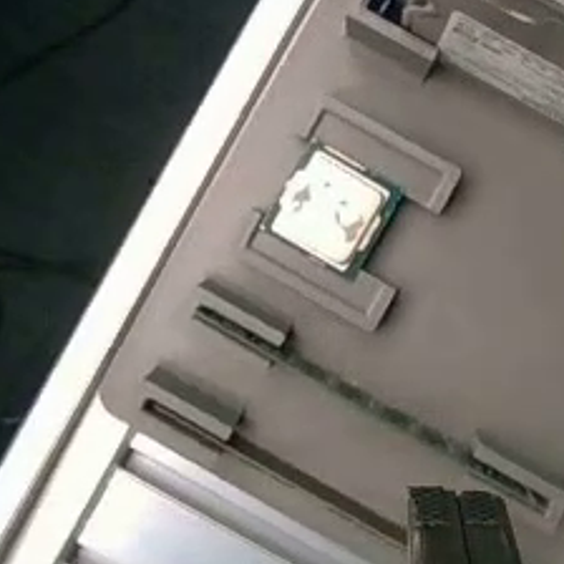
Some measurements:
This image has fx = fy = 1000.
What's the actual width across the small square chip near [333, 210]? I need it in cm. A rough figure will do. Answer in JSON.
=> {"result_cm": 4}
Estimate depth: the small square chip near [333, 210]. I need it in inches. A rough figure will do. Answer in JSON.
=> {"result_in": 14}
